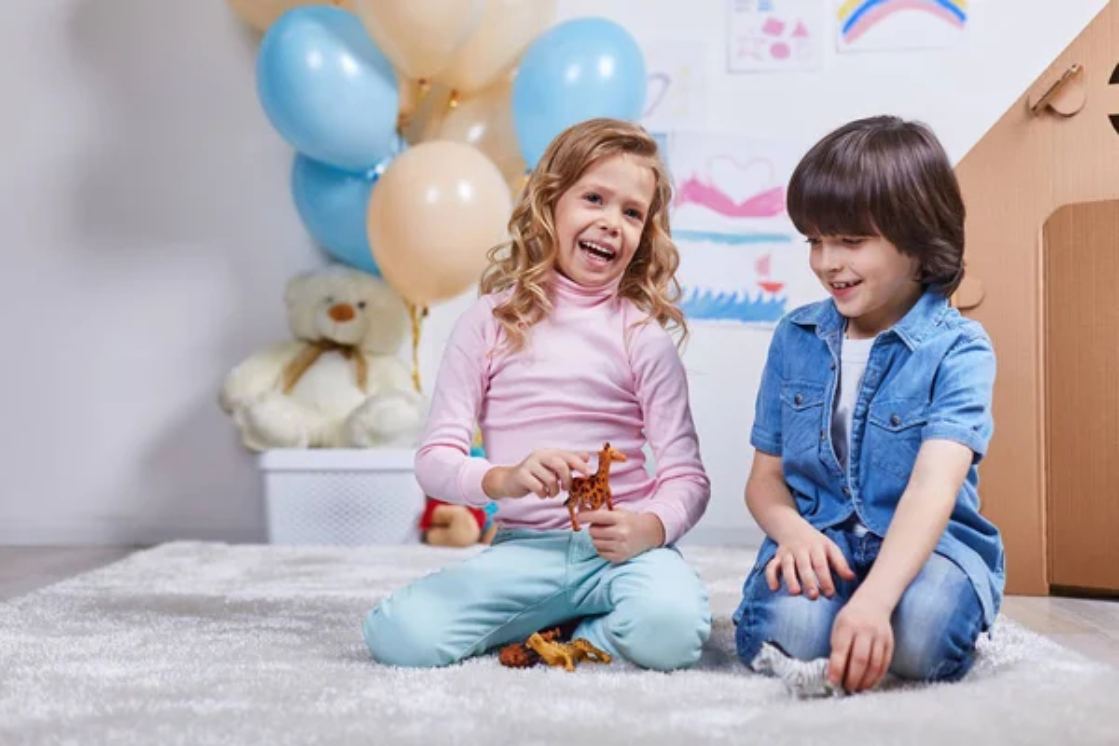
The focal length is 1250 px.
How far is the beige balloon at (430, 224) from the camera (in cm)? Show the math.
Opposite edges: (433, 140), (433, 305)
Actual size ≈ 26.3 cm
Size in the image = 305 − 140 = 165 px
Depth = focal length × actual size / size in the image = 1250 × 26.3 / 165 = 199.2 cm
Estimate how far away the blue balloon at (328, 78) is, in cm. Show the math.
Opposite edges: (327, 6), (328, 165)
Actual size ≈ 25.9 cm
Size in the image = √((328 − 327)² + (165 − 6)²) = 159 px
Depth = focal length × actual size / size in the image = 1250 × 25.9 / 159 = 203.6 cm
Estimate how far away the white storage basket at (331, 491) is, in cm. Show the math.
Opposite edges: (264, 498), (424, 496)
Actual size ≈ 29.0 cm
Size in the image = √((424 − 264)² + (498 − 496)²) = 160 px
Depth = focal length × actual size / size in the image = 1250 × 29.0 / 160 = 226.6 cm
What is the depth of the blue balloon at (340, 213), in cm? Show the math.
Opposite edges: (295, 155), (378, 273)
Actual size ≈ 26.2 cm
Size in the image = √((378 − 295)² + (273 − 155)²) = 144 px
Depth = focal length × actual size / size in the image = 1250 × 26.2 / 144 = 227.4 cm
